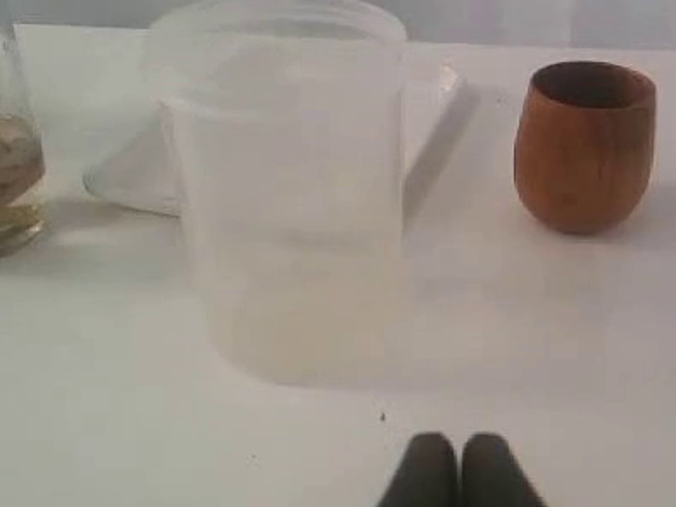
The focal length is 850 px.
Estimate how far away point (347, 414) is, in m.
0.36
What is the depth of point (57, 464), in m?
0.33
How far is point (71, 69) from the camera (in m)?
0.65
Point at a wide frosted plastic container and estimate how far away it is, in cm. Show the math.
Pixel: (276, 88)
Endpoints: (180, 186), (400, 189)
Apparent size = sqrt((400 - 180)**2 + (189 - 186)**2) = 220 px
Physical size ~ 8.8 cm
Distance from the camera = focal length * physical size / apparent size = 850 * 8.8 / 220 = 34.0 cm
